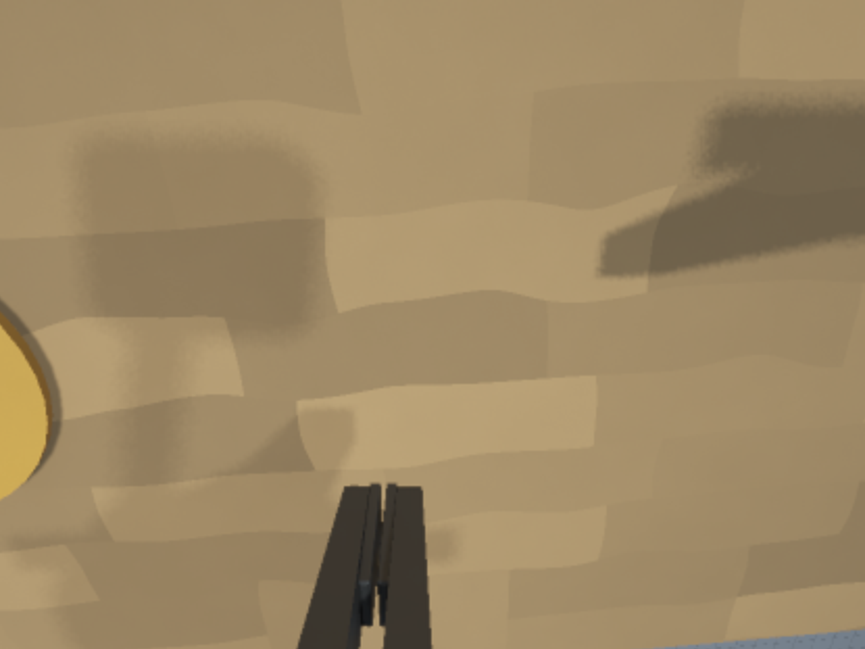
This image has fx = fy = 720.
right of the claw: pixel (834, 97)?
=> yes
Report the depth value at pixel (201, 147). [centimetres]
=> Somewhere near 16.7 centimeters.
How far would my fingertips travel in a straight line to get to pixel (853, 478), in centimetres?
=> Looks like 18.5 centimeters.
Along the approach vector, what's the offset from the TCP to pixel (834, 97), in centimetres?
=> It's 7.9 centimeters.
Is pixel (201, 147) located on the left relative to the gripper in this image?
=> yes
